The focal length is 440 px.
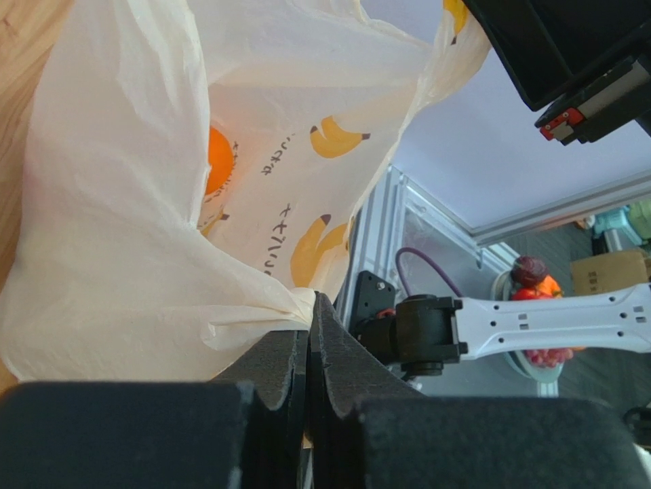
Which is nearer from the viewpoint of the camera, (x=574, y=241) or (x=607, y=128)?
(x=607, y=128)

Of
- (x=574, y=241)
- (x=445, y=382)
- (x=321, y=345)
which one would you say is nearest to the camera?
(x=321, y=345)

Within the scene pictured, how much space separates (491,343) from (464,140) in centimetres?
33.2

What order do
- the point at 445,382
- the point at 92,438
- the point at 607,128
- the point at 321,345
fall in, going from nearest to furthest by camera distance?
the point at 92,438, the point at 321,345, the point at 607,128, the point at 445,382

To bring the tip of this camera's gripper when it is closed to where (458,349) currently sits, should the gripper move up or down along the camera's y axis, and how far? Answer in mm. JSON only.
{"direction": "down", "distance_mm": 90}

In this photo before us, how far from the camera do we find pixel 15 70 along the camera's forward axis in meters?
0.399

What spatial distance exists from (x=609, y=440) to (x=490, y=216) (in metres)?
0.840

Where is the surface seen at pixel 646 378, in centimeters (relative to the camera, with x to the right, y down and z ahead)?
(266.4, 111.3, 369.1)

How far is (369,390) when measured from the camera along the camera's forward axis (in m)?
0.077

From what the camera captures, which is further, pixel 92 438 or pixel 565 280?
pixel 565 280

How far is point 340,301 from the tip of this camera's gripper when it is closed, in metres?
0.447

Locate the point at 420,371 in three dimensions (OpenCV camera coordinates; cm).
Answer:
(10.4, 14.1, 49.0)

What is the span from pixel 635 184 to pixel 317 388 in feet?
2.469

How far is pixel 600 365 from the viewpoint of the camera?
10.344ft

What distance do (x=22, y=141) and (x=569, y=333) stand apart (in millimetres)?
555

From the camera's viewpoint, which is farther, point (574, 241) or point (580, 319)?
point (574, 241)

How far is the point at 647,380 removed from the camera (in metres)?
3.695

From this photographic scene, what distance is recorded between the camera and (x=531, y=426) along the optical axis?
0.108ft

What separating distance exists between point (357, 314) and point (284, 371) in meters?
0.514

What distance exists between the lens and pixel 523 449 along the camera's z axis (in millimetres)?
32

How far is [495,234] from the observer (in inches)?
32.74

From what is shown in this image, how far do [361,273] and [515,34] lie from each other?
43.2 cm

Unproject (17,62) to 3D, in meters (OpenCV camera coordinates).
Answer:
(-0.290, -0.171, 0.402)

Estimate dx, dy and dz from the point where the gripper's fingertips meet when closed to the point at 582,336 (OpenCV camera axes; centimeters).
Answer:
(26.2, 7.1, 29.4)

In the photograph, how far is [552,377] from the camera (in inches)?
32.81

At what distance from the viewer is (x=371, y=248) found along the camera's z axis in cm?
65.7

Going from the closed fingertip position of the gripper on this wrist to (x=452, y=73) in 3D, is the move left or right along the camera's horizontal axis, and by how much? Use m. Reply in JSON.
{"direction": "right", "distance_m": 0.072}
